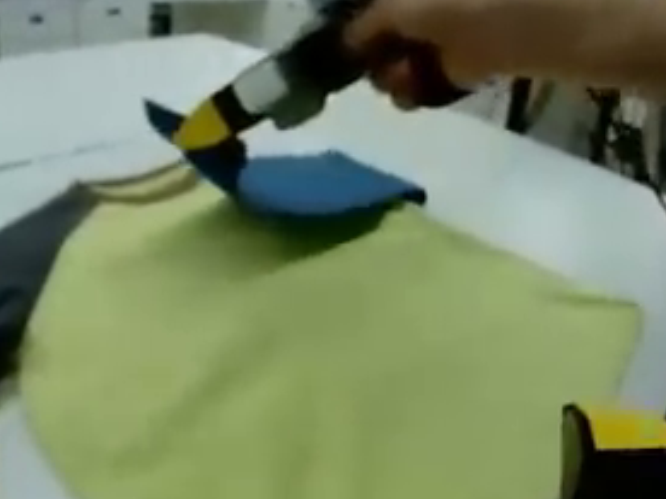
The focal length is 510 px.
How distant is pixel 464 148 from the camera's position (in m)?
0.64

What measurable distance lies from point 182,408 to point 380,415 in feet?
0.33

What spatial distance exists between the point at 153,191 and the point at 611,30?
37.3 cm

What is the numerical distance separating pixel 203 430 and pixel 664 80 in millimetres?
279

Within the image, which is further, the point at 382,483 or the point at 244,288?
the point at 244,288

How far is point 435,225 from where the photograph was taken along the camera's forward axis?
1.442ft

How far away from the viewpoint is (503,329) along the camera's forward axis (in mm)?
330

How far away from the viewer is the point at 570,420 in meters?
0.10

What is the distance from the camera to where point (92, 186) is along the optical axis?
1.404 ft

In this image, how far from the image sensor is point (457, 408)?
10.49 inches

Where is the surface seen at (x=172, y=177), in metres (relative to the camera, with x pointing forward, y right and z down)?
(0.455, -0.148, -0.066)

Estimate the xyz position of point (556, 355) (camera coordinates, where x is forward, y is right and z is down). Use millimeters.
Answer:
(311, 148, 72)

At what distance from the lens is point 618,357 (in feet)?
1.02

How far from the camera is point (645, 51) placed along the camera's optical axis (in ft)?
0.64

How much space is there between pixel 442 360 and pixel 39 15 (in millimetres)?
2595

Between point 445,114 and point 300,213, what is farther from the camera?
point 445,114

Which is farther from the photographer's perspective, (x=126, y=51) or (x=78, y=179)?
(x=126, y=51)

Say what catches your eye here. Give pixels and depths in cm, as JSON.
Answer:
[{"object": "garment", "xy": [302, 401], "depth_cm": 25.7}]
